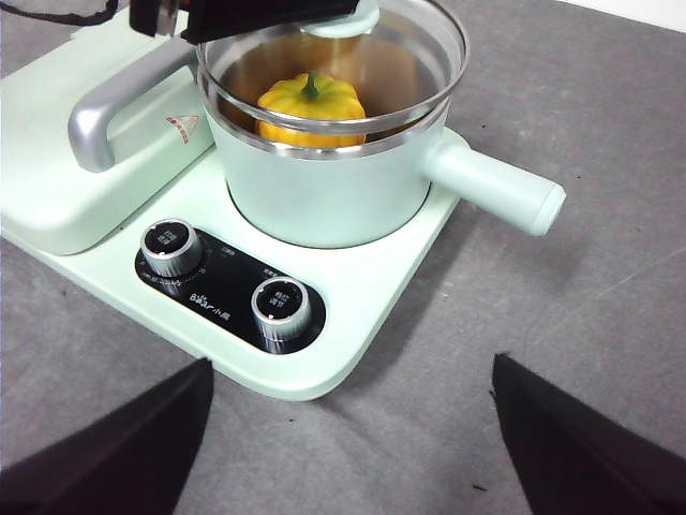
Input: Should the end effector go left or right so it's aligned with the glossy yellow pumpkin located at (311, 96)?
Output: Left for the glossy yellow pumpkin located at (311, 96).
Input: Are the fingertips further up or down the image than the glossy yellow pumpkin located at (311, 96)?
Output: In the image, the fingertips appear further down.
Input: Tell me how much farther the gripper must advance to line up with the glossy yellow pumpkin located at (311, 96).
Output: Roughly 253 millimetres ahead of the tips.
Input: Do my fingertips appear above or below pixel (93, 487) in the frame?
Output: In the frame, the fingertips are above pixel (93, 487).
